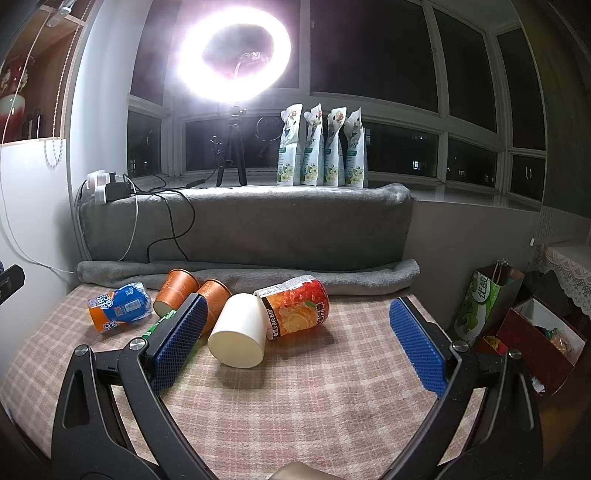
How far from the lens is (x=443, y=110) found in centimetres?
106.9

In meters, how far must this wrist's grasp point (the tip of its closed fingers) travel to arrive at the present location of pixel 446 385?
0.093

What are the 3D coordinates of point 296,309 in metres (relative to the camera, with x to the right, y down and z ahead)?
(0.000, 0.107, 0.308)

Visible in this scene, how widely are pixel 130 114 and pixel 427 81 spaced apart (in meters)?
1.653

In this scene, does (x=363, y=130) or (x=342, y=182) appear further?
(x=342, y=182)

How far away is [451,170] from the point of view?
121.2cm

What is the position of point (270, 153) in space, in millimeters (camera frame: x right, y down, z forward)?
(-140, -433, 1181)

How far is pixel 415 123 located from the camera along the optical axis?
3.624 feet

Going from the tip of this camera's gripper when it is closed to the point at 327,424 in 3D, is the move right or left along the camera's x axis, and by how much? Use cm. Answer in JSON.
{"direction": "right", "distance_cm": 3.3}

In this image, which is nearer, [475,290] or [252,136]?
[475,290]

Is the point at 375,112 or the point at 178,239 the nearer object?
the point at 178,239

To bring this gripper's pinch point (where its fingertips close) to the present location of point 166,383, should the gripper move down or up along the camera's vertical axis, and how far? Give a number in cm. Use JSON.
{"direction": "down", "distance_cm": 2.2}

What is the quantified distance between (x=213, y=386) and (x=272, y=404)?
3.16 inches

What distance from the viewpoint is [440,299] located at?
1.813ft

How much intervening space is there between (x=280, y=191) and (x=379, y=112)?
1.002 metres

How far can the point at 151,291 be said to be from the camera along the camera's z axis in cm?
40.8

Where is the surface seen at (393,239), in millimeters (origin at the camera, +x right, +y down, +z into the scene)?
(216, 13, 475)

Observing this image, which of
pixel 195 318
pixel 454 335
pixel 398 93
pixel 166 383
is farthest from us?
pixel 398 93

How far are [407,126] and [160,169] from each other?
142.6 cm

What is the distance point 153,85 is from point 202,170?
22.71 inches

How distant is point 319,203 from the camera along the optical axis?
442 mm

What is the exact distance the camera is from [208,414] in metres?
0.187

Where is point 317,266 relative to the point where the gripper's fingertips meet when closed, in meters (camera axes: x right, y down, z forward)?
(0.045, 0.035, 0.356)

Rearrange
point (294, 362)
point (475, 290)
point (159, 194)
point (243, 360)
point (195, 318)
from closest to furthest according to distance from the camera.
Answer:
point (195, 318), point (243, 360), point (294, 362), point (159, 194), point (475, 290)

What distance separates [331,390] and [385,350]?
11.2 centimetres

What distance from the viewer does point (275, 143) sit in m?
1.163

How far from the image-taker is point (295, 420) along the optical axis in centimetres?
19.1
